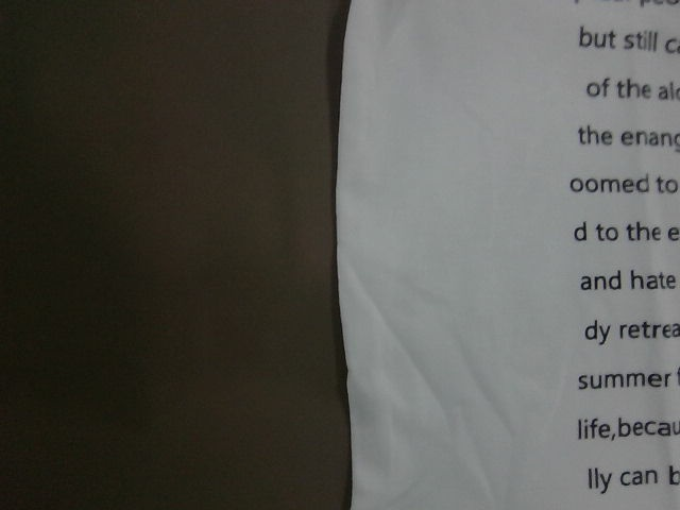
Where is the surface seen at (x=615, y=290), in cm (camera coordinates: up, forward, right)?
(-1.4, 21.8, 12.2)

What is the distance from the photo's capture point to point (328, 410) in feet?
0.660

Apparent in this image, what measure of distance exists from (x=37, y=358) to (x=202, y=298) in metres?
0.064

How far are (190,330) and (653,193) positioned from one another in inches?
8.29

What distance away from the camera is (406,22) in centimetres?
20.9

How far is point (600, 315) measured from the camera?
217mm

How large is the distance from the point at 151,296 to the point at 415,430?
12.0 cm

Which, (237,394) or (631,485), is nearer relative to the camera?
(237,394)

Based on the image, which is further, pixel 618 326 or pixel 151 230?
pixel 618 326

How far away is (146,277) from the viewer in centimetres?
19.3

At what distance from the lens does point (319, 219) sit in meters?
0.203

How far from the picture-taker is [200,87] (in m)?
0.198

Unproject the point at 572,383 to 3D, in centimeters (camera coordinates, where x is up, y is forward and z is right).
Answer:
(-5.4, 21.4, 10.0)

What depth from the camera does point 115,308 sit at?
190 millimetres

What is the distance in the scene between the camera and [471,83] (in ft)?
0.700

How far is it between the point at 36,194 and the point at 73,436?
93mm

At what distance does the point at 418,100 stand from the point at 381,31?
32 millimetres

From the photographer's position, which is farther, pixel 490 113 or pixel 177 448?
pixel 490 113

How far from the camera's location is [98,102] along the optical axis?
0.630 ft

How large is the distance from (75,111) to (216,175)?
5.8 cm

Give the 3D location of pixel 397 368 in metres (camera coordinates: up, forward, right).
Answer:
(-0.045, 0.204, 0.024)
